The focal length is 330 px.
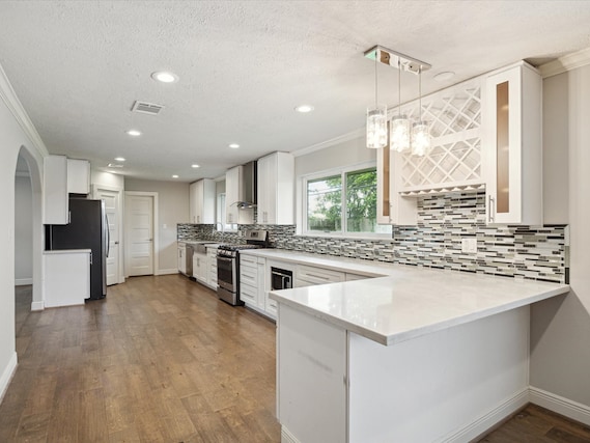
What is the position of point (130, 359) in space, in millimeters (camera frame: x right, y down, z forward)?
(-1519, 1268, 2997)

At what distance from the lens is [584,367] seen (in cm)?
217

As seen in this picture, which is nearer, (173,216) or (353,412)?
(353,412)

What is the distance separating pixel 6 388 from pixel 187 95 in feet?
8.63

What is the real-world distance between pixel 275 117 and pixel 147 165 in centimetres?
349

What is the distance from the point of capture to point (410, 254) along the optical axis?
317 cm

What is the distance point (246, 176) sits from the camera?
551 cm

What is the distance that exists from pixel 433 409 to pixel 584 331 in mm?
1177

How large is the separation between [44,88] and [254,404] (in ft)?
9.25

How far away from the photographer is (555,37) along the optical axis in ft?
6.37

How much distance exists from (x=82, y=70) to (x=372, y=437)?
2767mm

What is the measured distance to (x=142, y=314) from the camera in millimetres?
4467

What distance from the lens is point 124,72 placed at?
224cm

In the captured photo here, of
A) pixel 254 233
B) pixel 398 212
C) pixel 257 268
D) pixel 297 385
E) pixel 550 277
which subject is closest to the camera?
pixel 297 385

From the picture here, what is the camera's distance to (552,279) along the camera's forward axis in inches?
89.3

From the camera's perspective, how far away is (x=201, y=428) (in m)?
2.01

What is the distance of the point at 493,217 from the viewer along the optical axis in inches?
88.4

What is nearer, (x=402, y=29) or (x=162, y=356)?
(x=402, y=29)

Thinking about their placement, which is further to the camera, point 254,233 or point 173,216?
point 173,216

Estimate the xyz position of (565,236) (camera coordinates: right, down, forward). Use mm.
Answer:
(1733, 94, 2216)

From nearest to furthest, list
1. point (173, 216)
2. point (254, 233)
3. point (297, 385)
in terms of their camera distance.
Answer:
point (297, 385), point (254, 233), point (173, 216)

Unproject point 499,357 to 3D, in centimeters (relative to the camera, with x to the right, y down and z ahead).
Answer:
(131, 87, 220)

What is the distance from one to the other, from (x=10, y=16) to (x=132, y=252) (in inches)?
263
